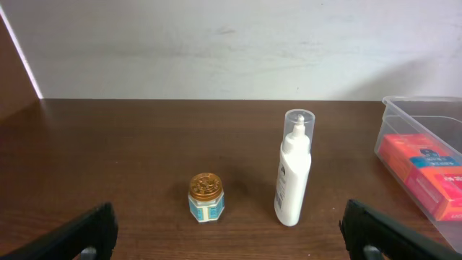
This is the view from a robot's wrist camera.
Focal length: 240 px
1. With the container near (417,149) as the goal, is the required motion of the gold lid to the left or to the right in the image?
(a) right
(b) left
a
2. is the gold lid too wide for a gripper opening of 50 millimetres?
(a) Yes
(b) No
b
